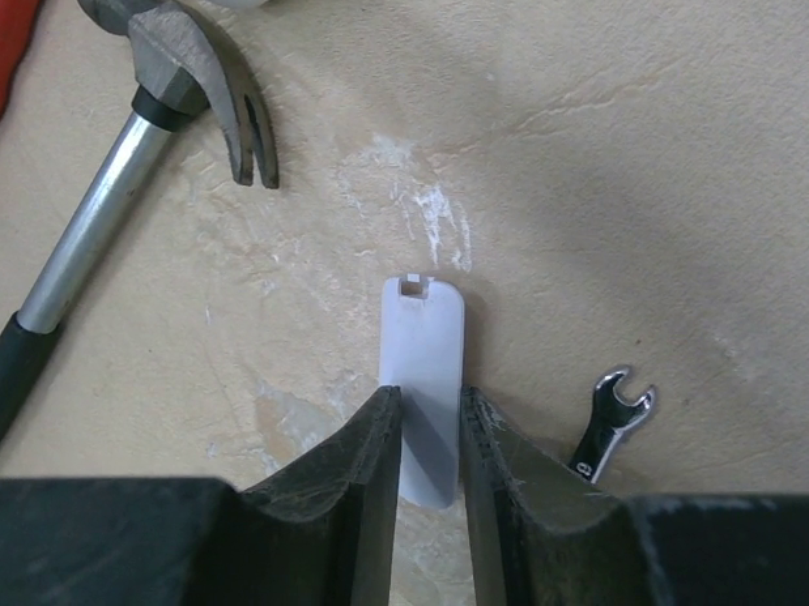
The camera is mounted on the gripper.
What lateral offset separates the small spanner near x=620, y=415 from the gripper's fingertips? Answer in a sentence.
The lateral shift required before the jaws line up with the small spanner near x=620, y=415 is 4.7 centimetres to the right.
